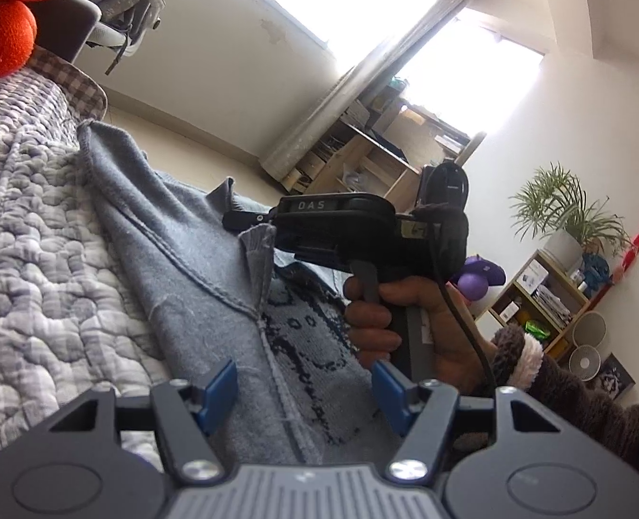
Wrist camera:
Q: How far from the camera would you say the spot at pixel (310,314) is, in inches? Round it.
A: 11 in
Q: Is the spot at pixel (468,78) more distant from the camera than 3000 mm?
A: no
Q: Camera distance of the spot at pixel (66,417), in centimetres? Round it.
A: 7 cm
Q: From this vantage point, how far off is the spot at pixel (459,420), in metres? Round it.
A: 0.09 m
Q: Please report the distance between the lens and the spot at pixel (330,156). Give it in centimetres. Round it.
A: 252 cm
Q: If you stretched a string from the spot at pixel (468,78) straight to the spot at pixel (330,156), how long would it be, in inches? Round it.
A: 51 in
